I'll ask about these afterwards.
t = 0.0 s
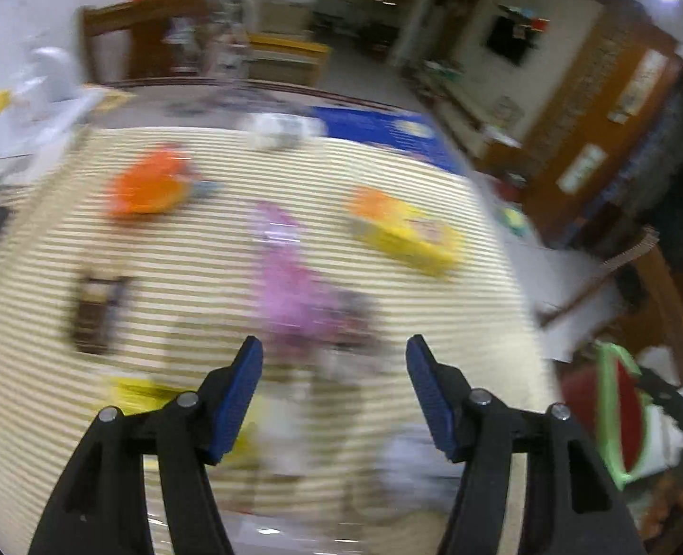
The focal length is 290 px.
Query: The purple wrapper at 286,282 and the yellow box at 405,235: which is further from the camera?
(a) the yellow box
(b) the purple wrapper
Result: a
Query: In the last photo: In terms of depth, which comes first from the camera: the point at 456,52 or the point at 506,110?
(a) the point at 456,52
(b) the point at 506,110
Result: b
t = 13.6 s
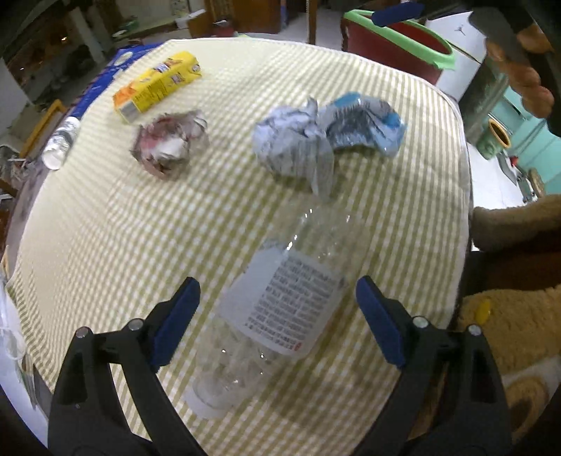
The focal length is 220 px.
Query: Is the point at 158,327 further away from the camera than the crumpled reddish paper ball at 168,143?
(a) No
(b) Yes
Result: a
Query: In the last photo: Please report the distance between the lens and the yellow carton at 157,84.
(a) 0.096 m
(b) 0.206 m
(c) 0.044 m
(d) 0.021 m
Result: b
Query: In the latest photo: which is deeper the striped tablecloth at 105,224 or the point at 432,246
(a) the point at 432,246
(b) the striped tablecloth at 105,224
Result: b
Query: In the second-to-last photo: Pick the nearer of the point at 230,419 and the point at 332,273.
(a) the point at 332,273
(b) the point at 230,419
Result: b
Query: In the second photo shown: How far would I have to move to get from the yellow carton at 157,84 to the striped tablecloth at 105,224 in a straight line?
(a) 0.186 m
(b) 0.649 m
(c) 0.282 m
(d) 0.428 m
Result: a
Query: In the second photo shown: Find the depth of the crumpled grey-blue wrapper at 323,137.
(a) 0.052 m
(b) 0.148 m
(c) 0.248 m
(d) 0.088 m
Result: b
